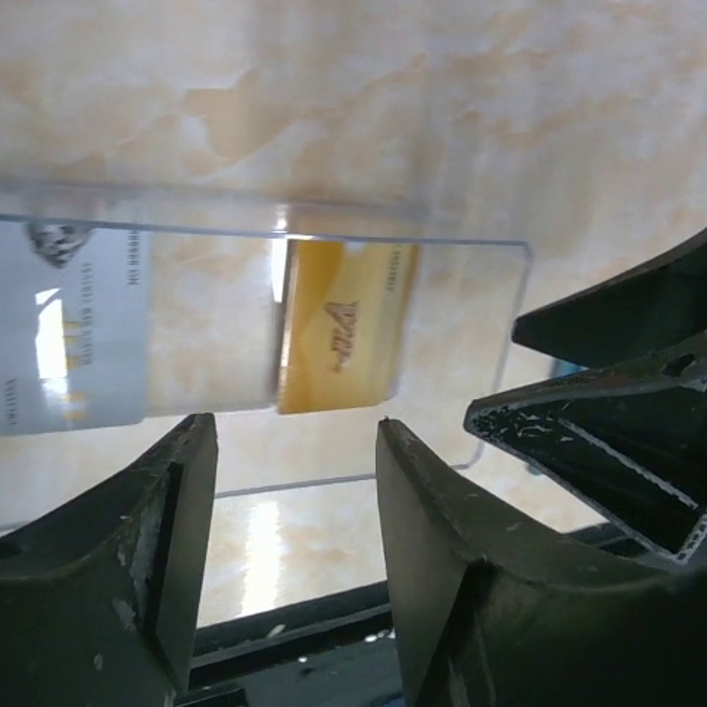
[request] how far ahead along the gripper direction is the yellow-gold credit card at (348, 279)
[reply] 11.7 cm
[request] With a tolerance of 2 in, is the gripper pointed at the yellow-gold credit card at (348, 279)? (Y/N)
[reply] N
